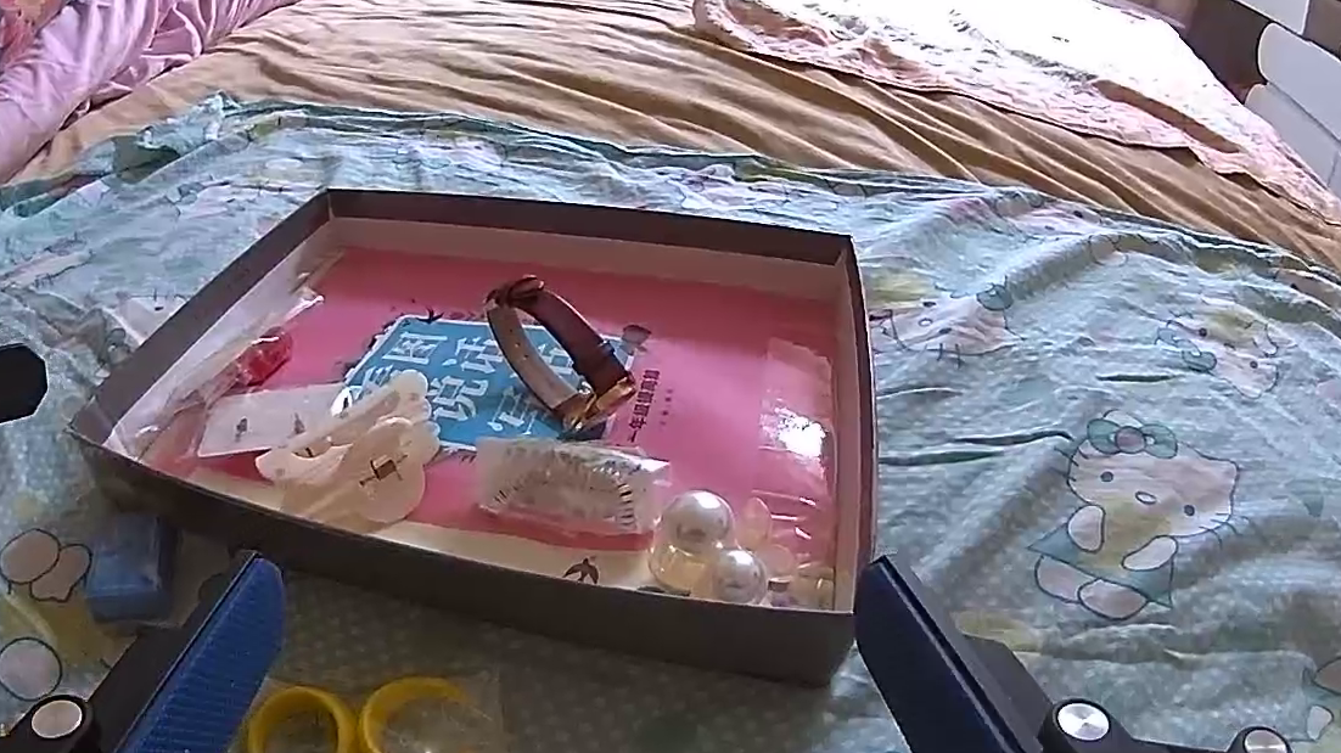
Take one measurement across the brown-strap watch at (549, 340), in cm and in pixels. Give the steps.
True size ≈ 6.5 cm
Opposite edges: (507, 282), (604, 415)
Size in the image = sqrt((604 - 507)^2 + (415 - 282)^2) = 165 px
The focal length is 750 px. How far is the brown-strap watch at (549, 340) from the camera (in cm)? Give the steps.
Distance = focal length * true size / size in the image = 750 * 6.5 / 165 = 29.5 cm
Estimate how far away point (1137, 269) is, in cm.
37.2
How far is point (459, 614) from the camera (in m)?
0.24
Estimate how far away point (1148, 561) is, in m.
0.22
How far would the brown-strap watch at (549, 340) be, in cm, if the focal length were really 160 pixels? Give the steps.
Distance = focal length * true size / size in the image = 160 * 6.5 / 165 = 6.3 cm
